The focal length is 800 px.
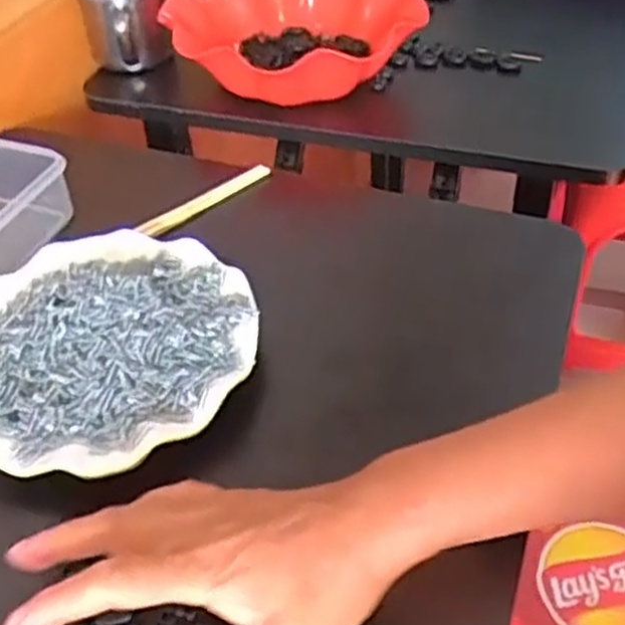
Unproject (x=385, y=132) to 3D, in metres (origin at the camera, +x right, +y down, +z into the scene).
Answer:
(0.060, -0.149, 0.658)

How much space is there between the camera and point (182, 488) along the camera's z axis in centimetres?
39.7

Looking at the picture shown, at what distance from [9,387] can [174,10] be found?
0.41 metres

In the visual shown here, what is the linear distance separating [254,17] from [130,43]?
0.13 meters

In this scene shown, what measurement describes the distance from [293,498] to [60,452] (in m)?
0.13

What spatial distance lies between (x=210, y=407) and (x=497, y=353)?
186mm

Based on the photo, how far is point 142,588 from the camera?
0.33 m

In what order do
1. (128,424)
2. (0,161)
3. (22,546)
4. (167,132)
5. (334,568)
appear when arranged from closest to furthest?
(334,568), (22,546), (128,424), (0,161), (167,132)

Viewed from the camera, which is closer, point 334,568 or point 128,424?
point 334,568

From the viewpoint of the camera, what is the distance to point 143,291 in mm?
476

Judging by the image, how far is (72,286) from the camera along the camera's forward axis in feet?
1.61

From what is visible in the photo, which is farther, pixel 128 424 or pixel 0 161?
pixel 0 161

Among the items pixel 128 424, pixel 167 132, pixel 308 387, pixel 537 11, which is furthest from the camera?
pixel 537 11

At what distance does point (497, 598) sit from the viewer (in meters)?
0.36

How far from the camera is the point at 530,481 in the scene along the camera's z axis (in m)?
0.36

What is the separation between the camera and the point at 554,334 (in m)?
0.51

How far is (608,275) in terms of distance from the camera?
5.532 ft

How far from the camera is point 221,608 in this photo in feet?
1.11

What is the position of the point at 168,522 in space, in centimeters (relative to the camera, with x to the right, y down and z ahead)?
(-6.5, 9.4, 36.5)

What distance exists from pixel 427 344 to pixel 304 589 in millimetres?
216

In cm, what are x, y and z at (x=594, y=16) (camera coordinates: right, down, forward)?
(34.3, -36.0, 96.0)

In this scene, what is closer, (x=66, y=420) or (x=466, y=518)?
(x=466, y=518)

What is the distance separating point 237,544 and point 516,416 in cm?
14.1
